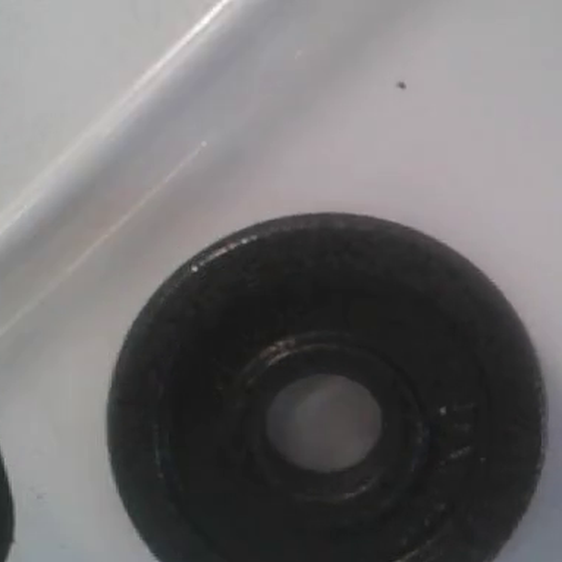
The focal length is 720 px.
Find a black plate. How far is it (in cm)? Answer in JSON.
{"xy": [182, 486], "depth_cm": 15.0}
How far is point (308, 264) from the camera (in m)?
0.143
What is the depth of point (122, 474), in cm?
15.0
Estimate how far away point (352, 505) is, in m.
0.150
